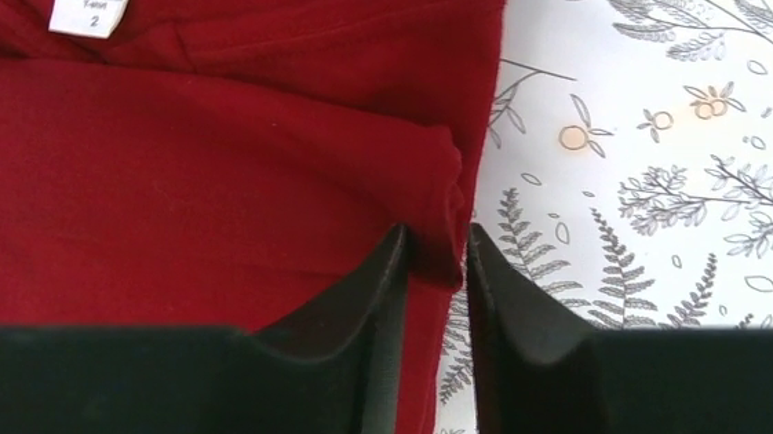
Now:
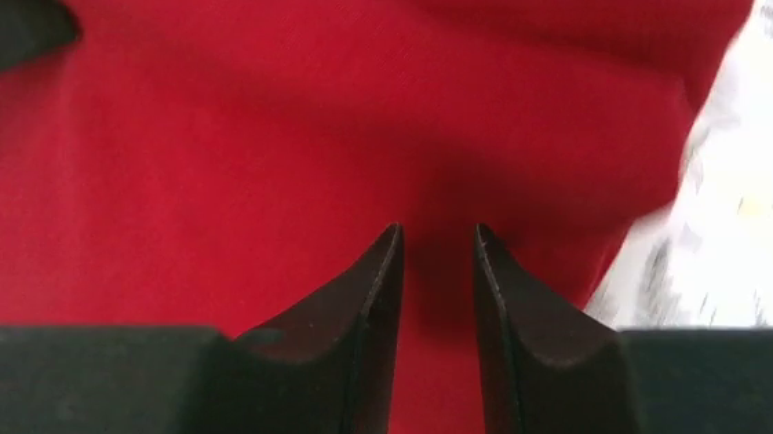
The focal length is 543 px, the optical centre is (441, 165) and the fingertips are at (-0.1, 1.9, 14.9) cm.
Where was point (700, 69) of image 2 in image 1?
[486, 42]
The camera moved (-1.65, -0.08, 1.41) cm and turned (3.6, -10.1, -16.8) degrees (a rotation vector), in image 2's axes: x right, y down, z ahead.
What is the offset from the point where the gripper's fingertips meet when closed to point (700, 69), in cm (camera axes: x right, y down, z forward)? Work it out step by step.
Match in image 1: (486, 42)
Lens distortion: small
Corrected for the turn = (486, 42) rotated by (-3.6, 10.1, 16.8) degrees = (612, 106)
Parallax in x = 612 - 700 = -88 px
Pixels from centre = 612 - 441 = 171 px
Depth = (focal length * move right - pixels from centre * move ahead) / parallax = (543 * (-1.65) - 171 * 1.41) / (-88) = (-895.95 - 241.11) / (-88) = -1137.06 / (-88) = 12.9 cm
Right of the camera = (x - centre x) * depth / focal length = (700 - 441) * 12.9 / 543 = 6.2 cm
Down from the camera = (y - centre y) * depth / focal length = (69 - 165) * 12.9 / 543 = -2.3 cm
Offset = (right, down, depth) - fingertips = (6.2, -2.3, 12.9) - (-0.1, 1.9, 14.9) = (6.3, -4.2, -2.0) cm
Would closing now pinch that exact spot? no
